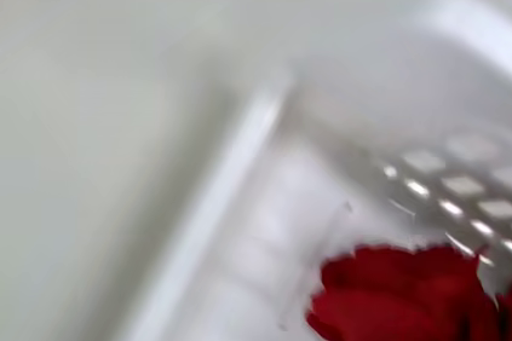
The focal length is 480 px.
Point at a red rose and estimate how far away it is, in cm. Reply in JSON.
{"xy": [426, 319], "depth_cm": 19.0}
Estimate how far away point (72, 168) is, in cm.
22.4
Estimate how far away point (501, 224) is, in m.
0.268
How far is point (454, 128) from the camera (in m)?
0.262
